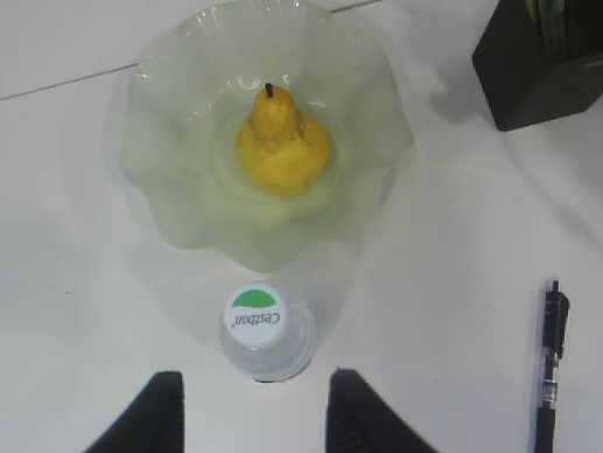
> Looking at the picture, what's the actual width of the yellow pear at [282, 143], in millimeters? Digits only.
70
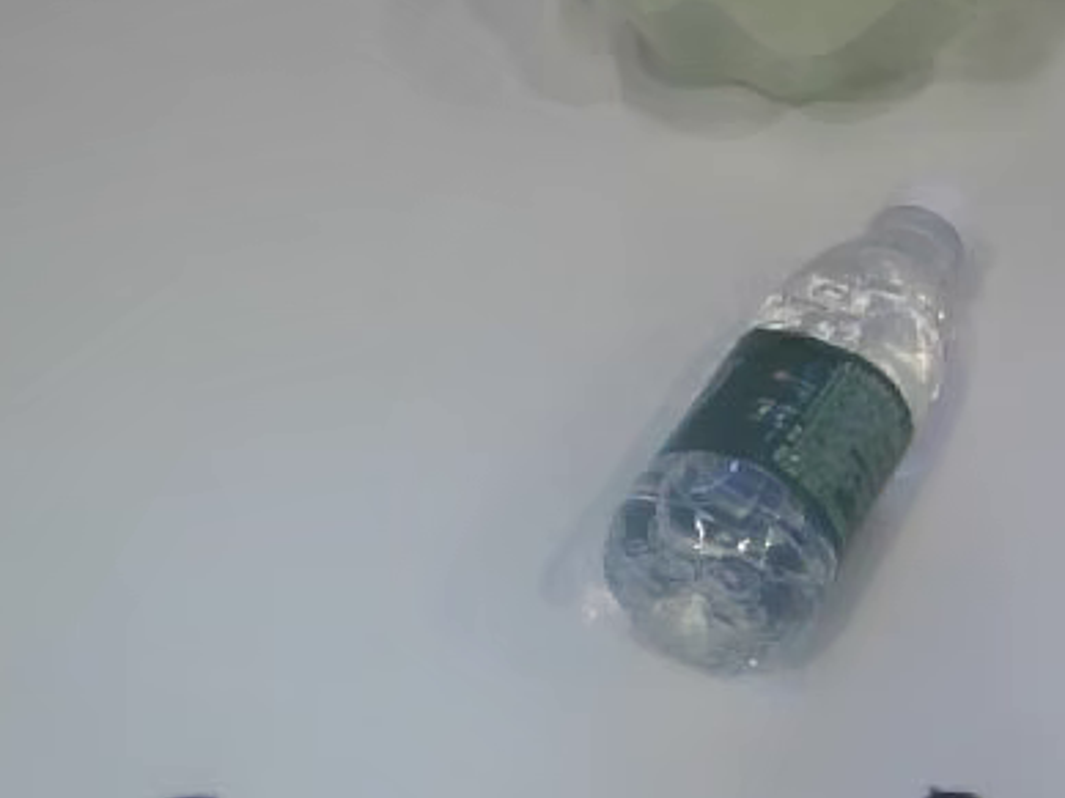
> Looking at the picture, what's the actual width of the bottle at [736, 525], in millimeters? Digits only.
55
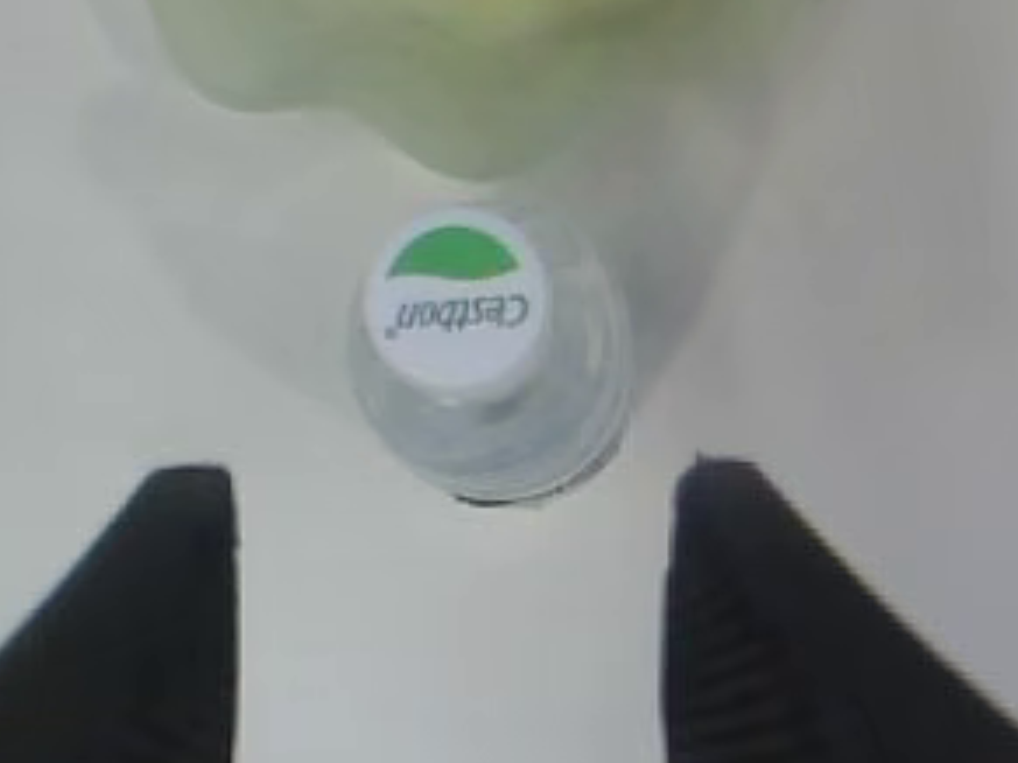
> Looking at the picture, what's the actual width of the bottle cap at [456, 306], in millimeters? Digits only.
31
